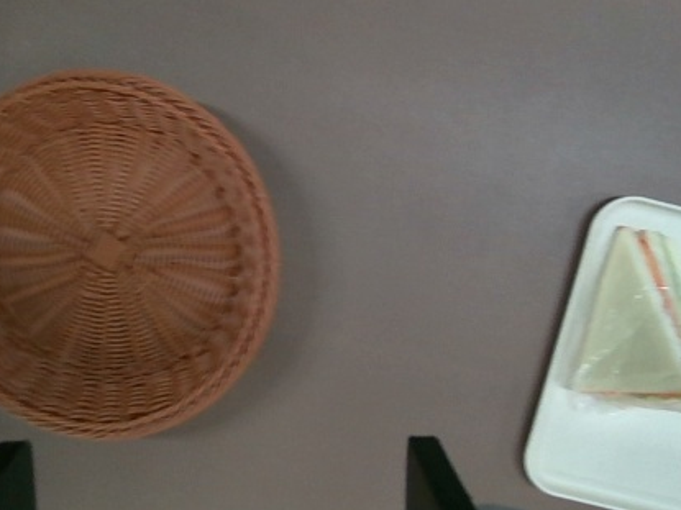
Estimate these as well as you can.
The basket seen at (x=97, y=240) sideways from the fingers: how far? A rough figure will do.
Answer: Left: 6 in.
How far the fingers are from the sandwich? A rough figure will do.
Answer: About 16 in.
